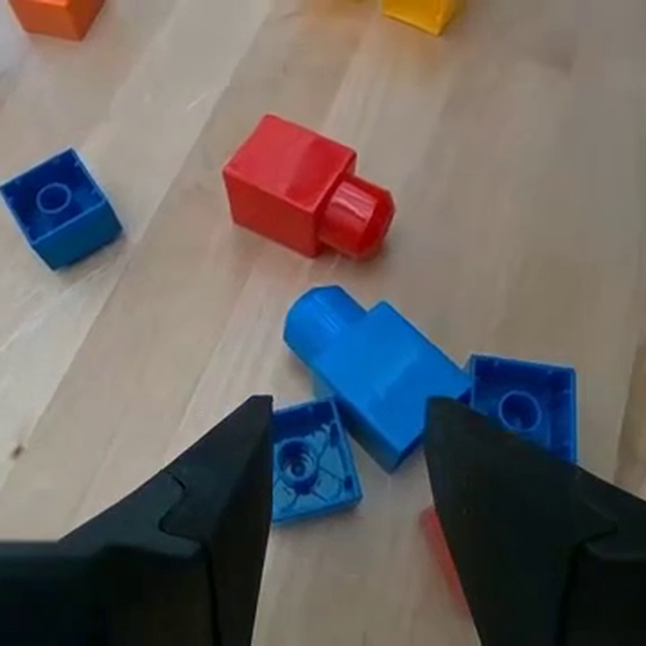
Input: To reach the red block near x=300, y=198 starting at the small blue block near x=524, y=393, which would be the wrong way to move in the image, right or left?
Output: Right.
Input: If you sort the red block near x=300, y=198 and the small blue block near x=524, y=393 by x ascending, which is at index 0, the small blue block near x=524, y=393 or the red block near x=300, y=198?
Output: The red block.
